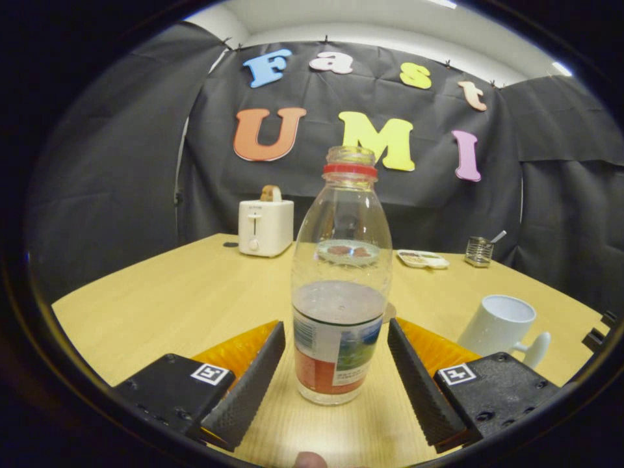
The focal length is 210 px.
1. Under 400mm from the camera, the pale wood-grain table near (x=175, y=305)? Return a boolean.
true
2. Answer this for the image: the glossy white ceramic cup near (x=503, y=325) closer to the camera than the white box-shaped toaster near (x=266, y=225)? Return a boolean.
true
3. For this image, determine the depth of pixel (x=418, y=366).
roughly 73mm
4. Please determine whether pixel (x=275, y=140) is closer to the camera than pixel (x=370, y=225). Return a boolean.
false
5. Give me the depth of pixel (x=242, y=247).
roughly 530mm
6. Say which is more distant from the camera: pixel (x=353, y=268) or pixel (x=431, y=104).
pixel (x=431, y=104)
